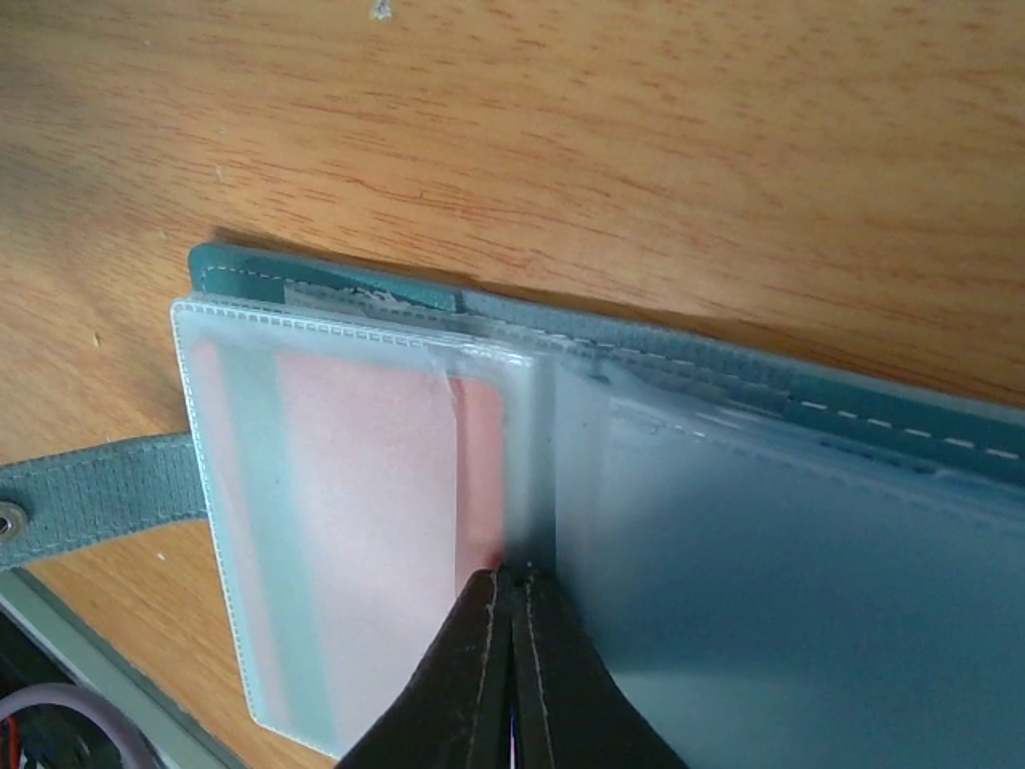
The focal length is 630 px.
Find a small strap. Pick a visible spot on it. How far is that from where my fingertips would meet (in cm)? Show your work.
Where the fingertips would meet: at (512, 603), depth ≈ 9.5 cm
Small strap: at (93, 495), depth ≈ 12.3 cm
Forward = object depth - fingertip depth = 12.3 - 9.5 = 2.8 cm
Right of the fingertips ≈ -8.2 cm
Down from the fingertips ≈ -1.1 cm
Distance = √(forward² + right² + down²) = √(2.8² + (-8.2)² + (-1.1)²) = 8.7 cm
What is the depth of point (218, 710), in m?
0.19
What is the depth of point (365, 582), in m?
0.10
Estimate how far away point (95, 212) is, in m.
0.13
